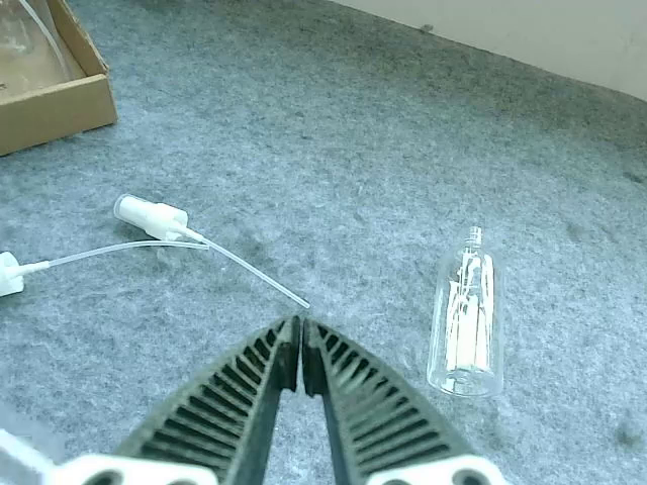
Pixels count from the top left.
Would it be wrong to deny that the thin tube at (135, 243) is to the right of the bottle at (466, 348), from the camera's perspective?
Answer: no
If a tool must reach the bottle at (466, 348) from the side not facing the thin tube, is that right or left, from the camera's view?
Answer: right
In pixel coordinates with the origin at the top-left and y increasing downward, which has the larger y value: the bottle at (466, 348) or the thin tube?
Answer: the bottle
